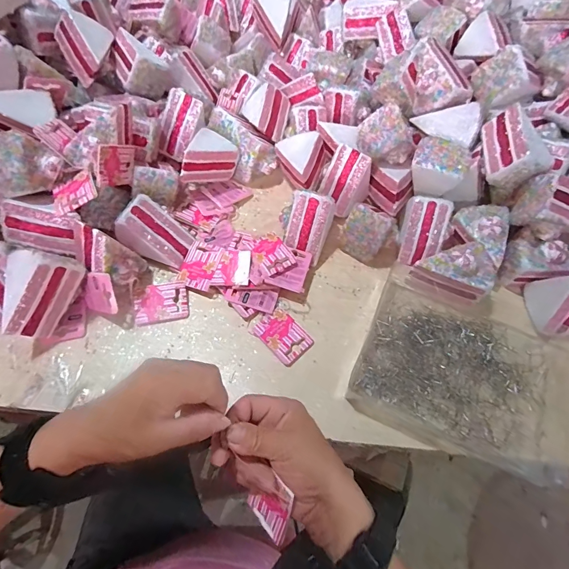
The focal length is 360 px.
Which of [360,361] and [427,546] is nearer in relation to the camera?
[360,361]

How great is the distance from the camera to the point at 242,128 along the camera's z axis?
51.0 cm

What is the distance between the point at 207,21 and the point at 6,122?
1.243 ft

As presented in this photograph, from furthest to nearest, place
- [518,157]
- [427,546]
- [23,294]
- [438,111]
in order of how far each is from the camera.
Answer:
1. [427,546]
2. [438,111]
3. [518,157]
4. [23,294]

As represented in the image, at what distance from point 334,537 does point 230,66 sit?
661mm

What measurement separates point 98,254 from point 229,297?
0.499ft

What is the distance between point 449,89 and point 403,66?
0.234ft

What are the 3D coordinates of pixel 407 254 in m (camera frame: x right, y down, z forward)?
(0.164, -0.040, 0.474)

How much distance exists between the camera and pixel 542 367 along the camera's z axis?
16.66 inches

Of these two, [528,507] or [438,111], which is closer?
[438,111]

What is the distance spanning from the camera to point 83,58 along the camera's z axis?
0.504 meters

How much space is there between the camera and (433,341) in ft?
1.391

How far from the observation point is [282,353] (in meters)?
0.410

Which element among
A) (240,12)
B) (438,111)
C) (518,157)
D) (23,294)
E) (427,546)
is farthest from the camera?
(427,546)

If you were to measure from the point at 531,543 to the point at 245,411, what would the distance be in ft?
4.669

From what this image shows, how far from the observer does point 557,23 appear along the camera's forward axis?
1.691ft

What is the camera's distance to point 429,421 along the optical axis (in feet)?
1.265

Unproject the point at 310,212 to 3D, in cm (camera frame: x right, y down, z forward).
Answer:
(3.3, -9.1, 45.2)

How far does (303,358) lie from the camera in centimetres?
41.3

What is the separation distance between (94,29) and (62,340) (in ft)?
1.452

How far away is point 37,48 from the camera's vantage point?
523 millimetres

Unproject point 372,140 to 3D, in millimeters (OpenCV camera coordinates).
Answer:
(117, -192, 475)
